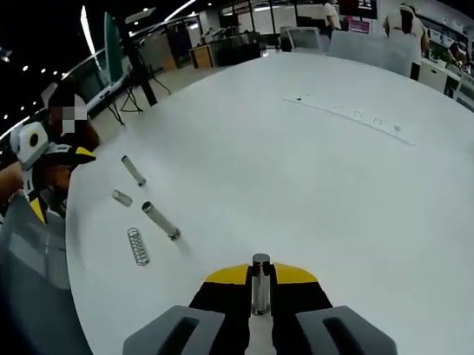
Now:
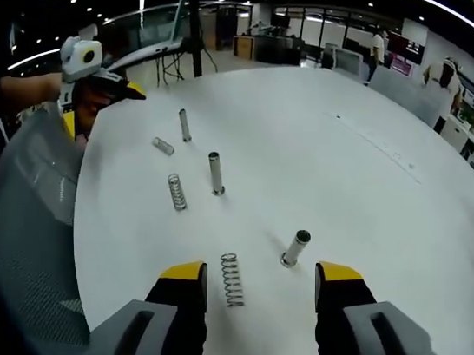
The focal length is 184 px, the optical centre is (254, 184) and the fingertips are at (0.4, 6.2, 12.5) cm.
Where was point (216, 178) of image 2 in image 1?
[164, 225]
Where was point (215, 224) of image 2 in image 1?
[177, 272]
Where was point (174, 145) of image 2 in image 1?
[130, 194]
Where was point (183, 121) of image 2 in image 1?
[131, 167]
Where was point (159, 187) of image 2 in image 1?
[124, 244]
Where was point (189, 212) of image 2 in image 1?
[151, 264]
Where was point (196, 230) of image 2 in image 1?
[159, 280]
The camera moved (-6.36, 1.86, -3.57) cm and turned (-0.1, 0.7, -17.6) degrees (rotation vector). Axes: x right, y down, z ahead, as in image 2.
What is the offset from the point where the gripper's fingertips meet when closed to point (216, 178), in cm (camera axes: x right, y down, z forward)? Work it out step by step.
Match in image 1: (164, 225)
Lens distortion: too large to triangulate
Depth ≈ 20.8 cm
Right of the camera = (x - centre x) * depth / focal length = (216 - 254) * 20.8 / 184 = -4.3 cm
Down from the camera = (y - centre y) * depth / focal length = (178 - 184) * 20.8 / 184 = -0.7 cm
Offset = (right, down, depth) - fingertips = (-4.3, -0.7, 20.8) - (0.4, 6.2, 12.5) = (-4.7, -6.9, 8.3) cm
Is that point where the fingertips would close? no
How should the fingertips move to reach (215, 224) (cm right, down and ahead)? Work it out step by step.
Match in image 1: (177, 272)
Lens distortion: too large to triangulate
Depth ≈ 19.9 cm
Right of the camera ≈ -4.4 cm
Down from the camera ≈ 4.4 cm
Offset = (right, down, depth) - fingertips = (-4.4, 4.4, 19.9) - (0.4, 6.2, 12.5) = (-4.8, -1.8, 7.4) cm
Is that point where the fingertips would close? no
